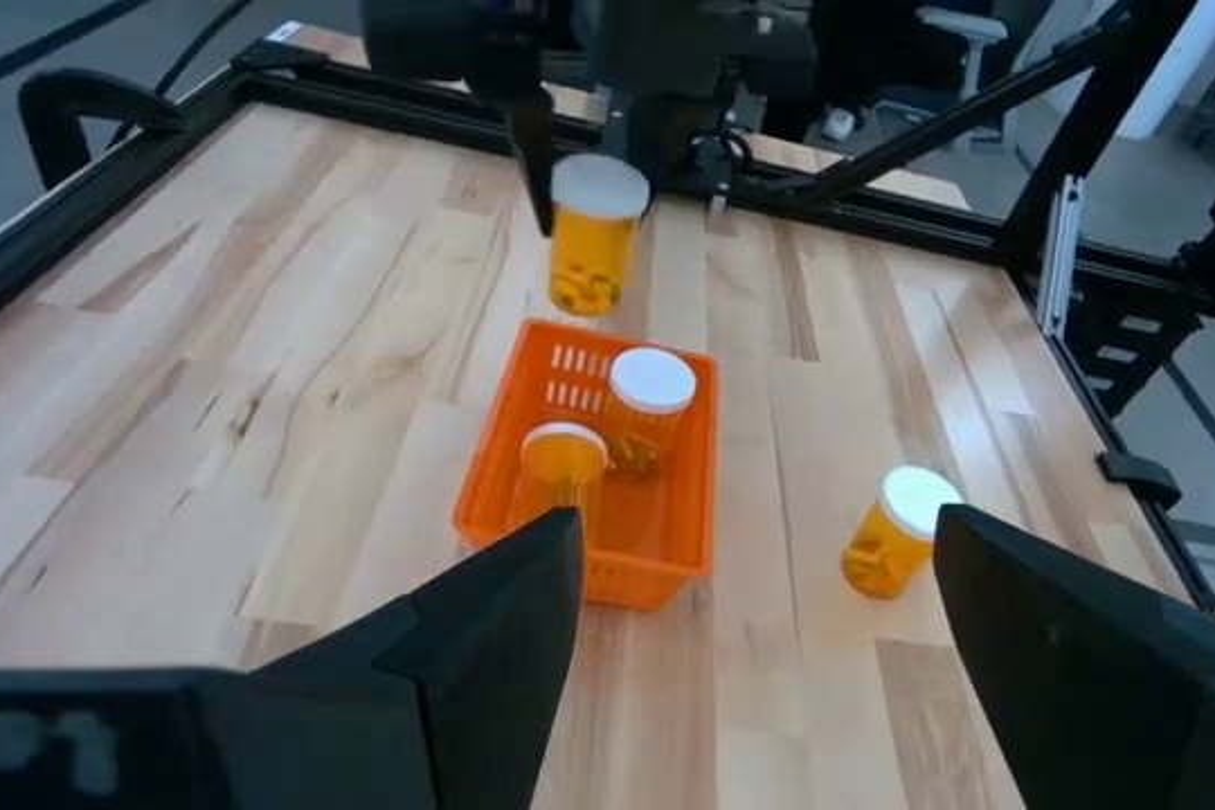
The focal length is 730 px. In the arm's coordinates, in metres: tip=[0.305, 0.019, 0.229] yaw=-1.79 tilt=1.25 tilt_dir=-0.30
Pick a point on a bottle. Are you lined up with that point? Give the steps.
Bottle: at (892, 543)
Spot straight below the gripper: below the picture
Error right in the picture ≈ 0.135 m
Error up in the picture ≈ 0.178 m
Picture right, in the arm's axes = (cos(yaw), sin(yaw)) = (cos(-1.79), sin(-1.79)) = (-0.217, -0.976)
Picture up, in the arm's axes = (-sin(yaw), cos(yaw)) = (0.976, -0.217)
Move = error right × picture right + error up × picture up = 0.135 × (-0.217, -0.976) + 0.178 × (0.976, -0.217) = (0.144, -0.170) m
New position = tip + move = (0.305, 0.019) + (0.144, -0.170) = (0.449, -0.151) m
Distance to move = √(0.144² + (-0.170)²) = 0.223 m
Lined up (within 0.02 m)? 0.223 ≥ 0.02, so no
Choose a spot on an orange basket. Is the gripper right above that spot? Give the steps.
Orange basket: at (642, 563)
Spot straight below the gripper: below the picture
Error right in the picture ≈ 0.005 m
Error up in the picture ≈ 0.134 m
Picture right, in the arm's axes = (cos(yaw), sin(yaw)) = (cos(-1.79), sin(-1.79)) = (-0.217, -0.976)
Picture up, in the arm's axes = (-sin(yaw), cos(yaw)) = (0.976, -0.217)
Move = error right × picture right + error up × picture up = 0.005 × (-0.217, -0.976) + 0.134 × (0.976, -0.217) = (0.130, -0.034) m
New position = tip + move = (0.305, 0.019) + (0.130, -0.034) = (0.435, -0.015) m
Distance to move = √(0.130² + (-0.034)²) = 0.134 m
Lined up (within 0.02 m)? 0.134 ≥ 0.02, so no
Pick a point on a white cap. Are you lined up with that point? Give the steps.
White cap: at (653, 379)
Spot straight below the gripper: below the picture
Error right in the picture ≈ 0.000 m
Error up in the picture ≈ 0.238 m
Picture right, in the arm's axes = (cos(yaw), sin(yaw)) = (cos(-1.79), sin(-1.79)) = (-0.217, -0.976)
Picture up, in the arm's axes = (-sin(yaw), cos(yaw)) = (0.976, -0.217)
Move = error right × picture right + error up × picture up = 0.000 × (-0.217, -0.976) + 0.238 × (0.976, -0.217) = (0.232, -0.052) m
New position = tip + move = (0.305, 0.019) + (0.232, -0.052) = (0.537, -0.033) m
Distance to move = √(0.232² + (-0.052)²) = 0.238 m
Lined up (within 0.02 m)? 0.238 ≥ 0.02, so no
